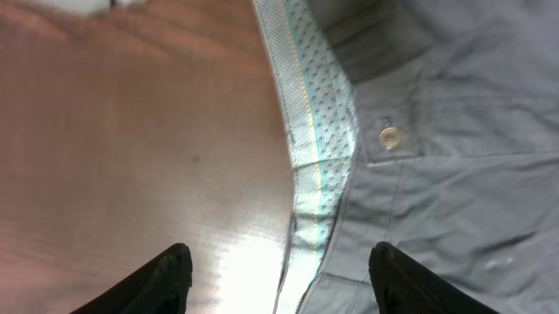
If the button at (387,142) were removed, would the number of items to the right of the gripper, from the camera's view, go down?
Yes.
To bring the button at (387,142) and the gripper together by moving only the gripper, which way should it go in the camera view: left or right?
Right.
